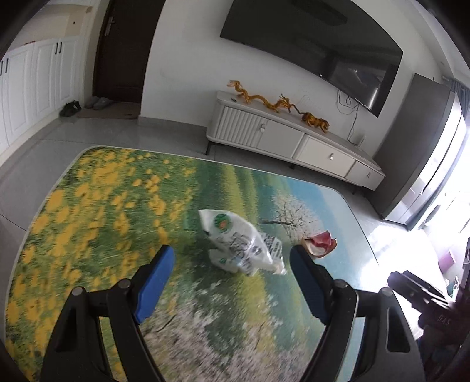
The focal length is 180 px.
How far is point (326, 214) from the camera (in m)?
0.318
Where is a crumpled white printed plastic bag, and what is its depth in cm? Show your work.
Location: (243, 244)
Edges: (241, 216), (243, 273)
Size in pixels = sqrt((243 - 241)**2 + (273 - 216)**2) = 57 px
True size ~ 5.7 cm
Distance = focal length * true size / size in pixels = 180 * 5.7 / 57 = 18.0 cm
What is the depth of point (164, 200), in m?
0.230
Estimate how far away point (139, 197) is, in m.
0.220
